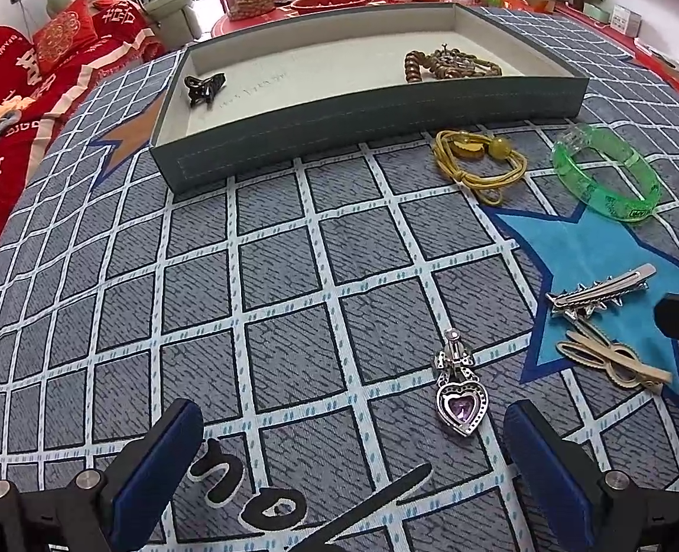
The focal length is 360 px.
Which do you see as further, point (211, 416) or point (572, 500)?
point (211, 416)

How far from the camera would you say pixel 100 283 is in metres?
0.17

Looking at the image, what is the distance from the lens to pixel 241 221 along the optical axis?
176 millimetres

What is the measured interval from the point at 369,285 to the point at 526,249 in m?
0.07

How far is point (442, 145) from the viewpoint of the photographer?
17.7 cm

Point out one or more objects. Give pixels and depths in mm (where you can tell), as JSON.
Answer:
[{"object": "green bangle", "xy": [609, 171]}, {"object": "cluttered red table", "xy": [264, 18]}, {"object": "yellow cord necklace", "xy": [479, 159]}, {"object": "purple heart pendant", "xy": [458, 390], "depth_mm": 113}, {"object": "beige clip", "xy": [612, 360], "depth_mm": 111}, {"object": "grey tray", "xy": [373, 121], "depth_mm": 192}]

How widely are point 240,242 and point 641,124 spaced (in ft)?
1.08

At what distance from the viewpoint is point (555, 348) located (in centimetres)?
12.1

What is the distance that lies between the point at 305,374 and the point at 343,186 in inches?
3.90

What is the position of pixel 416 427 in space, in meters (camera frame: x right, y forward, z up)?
(0.025, 0.112, -0.050)

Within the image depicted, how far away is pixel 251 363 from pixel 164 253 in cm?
8.2

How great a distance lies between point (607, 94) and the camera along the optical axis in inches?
9.50

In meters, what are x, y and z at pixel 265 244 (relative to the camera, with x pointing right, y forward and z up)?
(-0.034, 0.166, 0.015)

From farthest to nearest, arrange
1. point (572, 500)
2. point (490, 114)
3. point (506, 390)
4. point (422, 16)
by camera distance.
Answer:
1. point (422, 16)
2. point (490, 114)
3. point (506, 390)
4. point (572, 500)

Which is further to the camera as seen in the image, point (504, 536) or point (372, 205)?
point (372, 205)

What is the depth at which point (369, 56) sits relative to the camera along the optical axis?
0.28 meters

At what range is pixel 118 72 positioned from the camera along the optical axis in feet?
4.15

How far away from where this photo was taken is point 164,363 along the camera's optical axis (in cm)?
13.6
